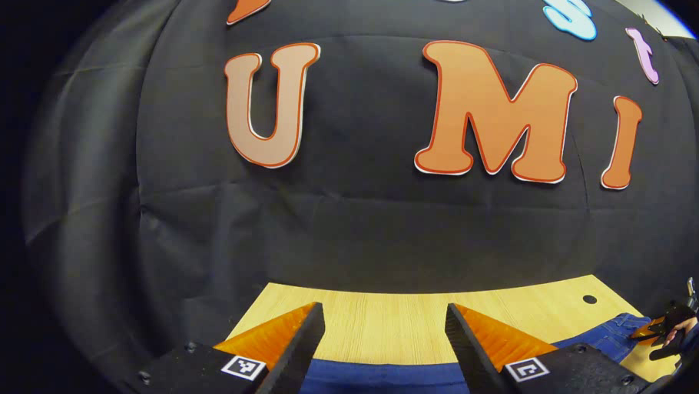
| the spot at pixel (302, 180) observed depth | 55.3 cm. |
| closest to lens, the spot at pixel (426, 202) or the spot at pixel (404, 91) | The spot at pixel (404, 91). |
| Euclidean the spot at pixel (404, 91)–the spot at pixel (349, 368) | 64.7 cm. |
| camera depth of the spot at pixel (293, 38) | 41.8 cm. |
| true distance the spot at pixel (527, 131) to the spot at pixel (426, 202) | 29.1 cm. |
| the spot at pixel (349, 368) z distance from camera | 39.1 cm. |
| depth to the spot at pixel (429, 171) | 48.9 cm. |
